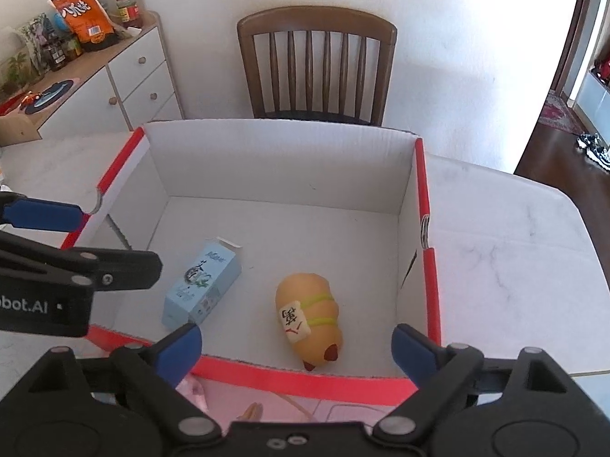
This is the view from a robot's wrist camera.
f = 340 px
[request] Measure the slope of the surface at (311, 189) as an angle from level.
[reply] 89°
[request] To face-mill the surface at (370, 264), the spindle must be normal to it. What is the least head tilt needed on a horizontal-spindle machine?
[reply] 89°
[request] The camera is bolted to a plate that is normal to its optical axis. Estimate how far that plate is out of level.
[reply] 38°
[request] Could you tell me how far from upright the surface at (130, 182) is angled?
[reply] 3°
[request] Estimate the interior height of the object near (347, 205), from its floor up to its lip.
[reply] 0.106 metres
